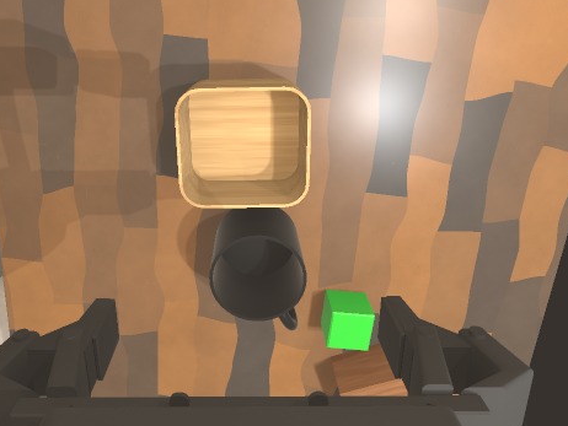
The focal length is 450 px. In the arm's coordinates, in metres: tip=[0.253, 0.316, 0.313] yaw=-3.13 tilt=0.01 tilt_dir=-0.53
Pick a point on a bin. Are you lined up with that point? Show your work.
Bin: at (244, 143)
Going straight down, the gripper lands at: (249, 138)
Gap right in the picture ≈ -0.005 m
Gap up in the picture ≈ -0.004 m
Picture right, in the arm's axes = (cos(yaw), sin(yaw)) = (cos(-3.13), sin(-3.13)) = (-1.000, -0.012)
Picture up, in the arm's axes = (-sin(yaw), cos(yaw)) = (0.012, -1.000)
Move = gap right × picture right + gap up × picture up = -0.005 × (-1.000, -0.012) + (-0.004) × (0.012, -1.000) = (0.005, 0.004) m
Target = tip + move = (0.253, 0.316) + (0.005, 0.004) = (0.258, 0.320) m
Distance to move = √(0.005² + 0.004²) = 0.006 m
Lined up (within 0.02 m)? 0.006 < 0.02, so yes
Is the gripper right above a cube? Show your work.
Cube: at (347, 319)
Going straight down, the gripper lands at: (249, 138)
Gap right in the picture ≈ 0.094 m
Gap up in the picture ≈ -0.174 m
Picture right, in the arm's axes = (cos(yaw), sin(yaw)) = (cos(-3.13), sin(-3.13)) = (-1.000, -0.012)
Picture up, in the arm's axes = (-sin(yaw), cos(yaw)) = (0.012, -1.000)
Move = gap right × picture right + gap up × picture up = 0.094 × (-1.000, -0.012) + (-0.174) × (0.012, -1.000) = (-0.096, 0.173) m
Target = tip + move = (0.253, 0.316) + (-0.096, 0.173) = (0.157, 0.489) m
Distance to move = √((-0.096)² + 0.173²) = 0.198 m
Lined up (within 0.02 m)? 0.198 ≥ 0.02, so no
